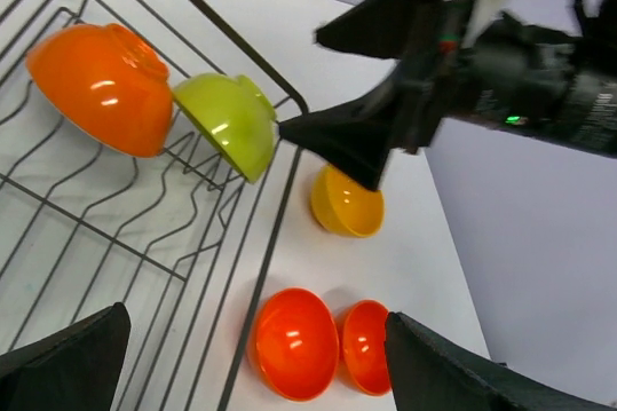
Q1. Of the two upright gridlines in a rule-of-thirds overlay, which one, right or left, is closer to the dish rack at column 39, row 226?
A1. left

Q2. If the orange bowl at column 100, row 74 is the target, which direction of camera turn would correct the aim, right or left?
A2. left

